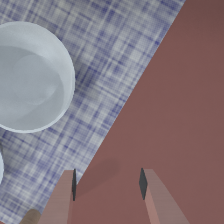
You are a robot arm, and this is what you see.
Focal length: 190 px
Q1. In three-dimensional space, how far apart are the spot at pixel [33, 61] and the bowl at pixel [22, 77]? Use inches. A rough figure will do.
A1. Estimated: 1 inch.

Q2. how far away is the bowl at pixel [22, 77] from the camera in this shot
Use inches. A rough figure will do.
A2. 9 inches from the camera.

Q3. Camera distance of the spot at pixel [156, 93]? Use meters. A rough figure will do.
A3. It's about 0.23 meters away.

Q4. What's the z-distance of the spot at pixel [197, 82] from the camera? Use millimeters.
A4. Close to 230 millimeters.

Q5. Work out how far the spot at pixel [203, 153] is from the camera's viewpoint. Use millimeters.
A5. 242 millimeters or so.

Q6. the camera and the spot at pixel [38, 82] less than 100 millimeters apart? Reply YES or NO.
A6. NO

